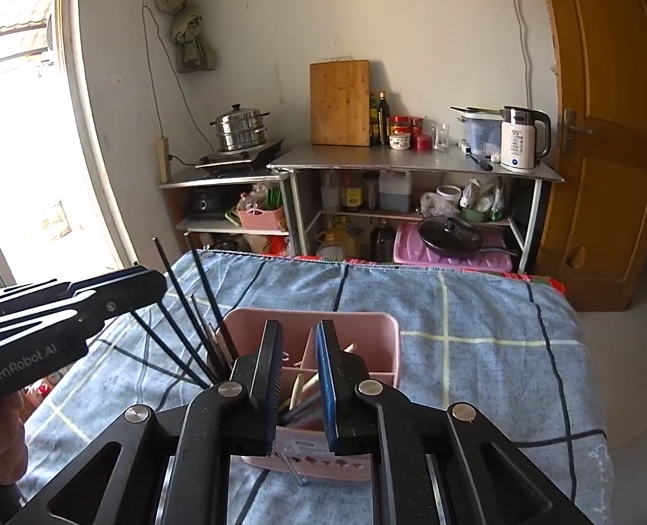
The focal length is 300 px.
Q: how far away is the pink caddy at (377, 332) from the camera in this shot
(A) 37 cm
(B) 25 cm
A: B
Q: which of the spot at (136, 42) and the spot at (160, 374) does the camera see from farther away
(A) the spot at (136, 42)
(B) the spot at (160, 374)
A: A
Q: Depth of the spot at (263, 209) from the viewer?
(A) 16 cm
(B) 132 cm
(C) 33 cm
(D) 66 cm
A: B
